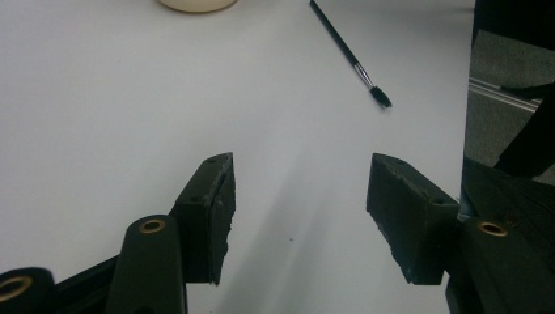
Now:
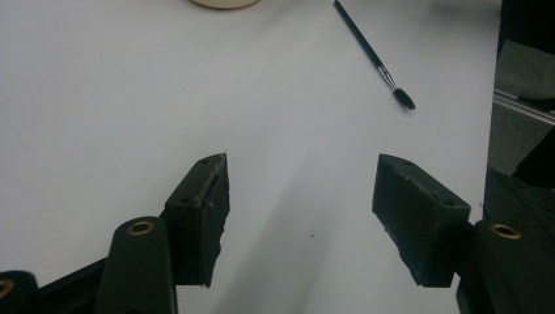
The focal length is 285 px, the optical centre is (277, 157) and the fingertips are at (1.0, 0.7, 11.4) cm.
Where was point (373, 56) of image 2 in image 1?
[349, 55]
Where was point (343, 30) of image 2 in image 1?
[320, 30]
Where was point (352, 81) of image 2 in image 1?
[330, 81]
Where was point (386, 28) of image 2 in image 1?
[362, 26]
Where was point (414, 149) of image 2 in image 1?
[394, 147]
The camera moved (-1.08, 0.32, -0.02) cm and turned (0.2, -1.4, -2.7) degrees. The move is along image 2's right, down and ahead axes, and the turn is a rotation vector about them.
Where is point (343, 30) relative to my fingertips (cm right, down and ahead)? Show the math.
Same point in image 1: (320, 30)
Lens distortion: small
With the camera's turn undone = (320, 30) rotated by (-0.2, 1.4, 2.7) degrees = (333, 33)
Shift in x = 333 − 343 = -10 px
Pixels from centre = 333 − 277 = 56 px
Depth = (focal length × move right − pixels from centre × move ahead) ÷ shift = (285 × (-1.08) − 56 × (-0.02)) ÷ (-10) = (-307.8 − (-1.12)) ÷ (-10) = -306.68 ÷ (-10) = 30.7 cm
Right of the camera = (x − centre x) × depth ÷ focal length = (343 − 277) × 30.7 ÷ 285 = 7.1 cm
Down from the camera = (y − centre y) × depth ÷ focal length = (30 − 157) × 30.7 ÷ 285 = -13.7 cm
From the fingertips = (right, down, depth) − fingertips = (7.1, -13.7, 30.7) − (1.0, 0.7, 11.4) = (6.1, -14.4, 19.3) cm
Would the fingertips close on that exact spot? no
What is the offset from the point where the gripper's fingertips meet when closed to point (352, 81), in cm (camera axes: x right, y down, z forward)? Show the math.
Same point in image 1: (330, 81)
Lens distortion: small, but the parallax is too slight for a reliable depth
Depth ≈ 25.7 cm
Right of the camera = (x − centre x) × depth ÷ focal length = (352 − 277) × 25.7 ÷ 285 = 6.8 cm
Down from the camera = (y − centre y) × depth ÷ focal length = (81 − 157) × 25.7 ÷ 285 = -6.9 cm
From the fingertips = (right, down, depth) − fingertips = (6.8, -6.9, 25.7) − (1.0, 0.7, 11.4) = (5.8, -7.6, 14.3) cm
Would the fingertips close on that exact spot? no
